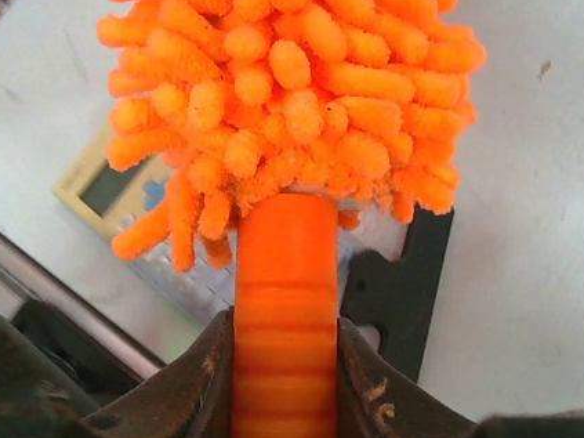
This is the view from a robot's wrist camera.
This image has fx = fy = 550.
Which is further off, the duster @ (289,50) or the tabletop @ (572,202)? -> tabletop
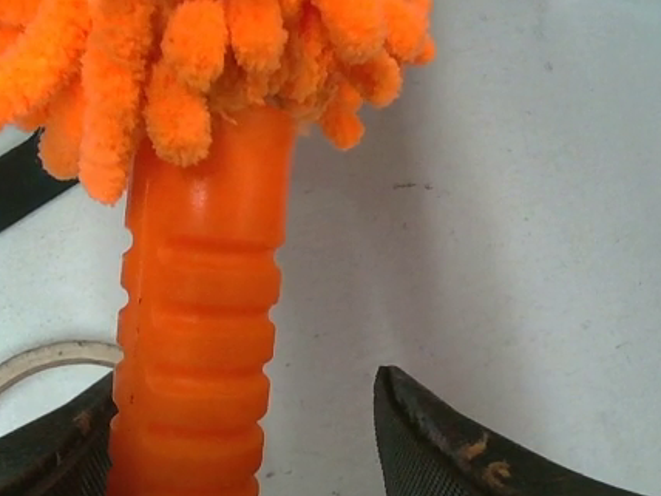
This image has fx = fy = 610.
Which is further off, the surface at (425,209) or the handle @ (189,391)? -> surface at (425,209)
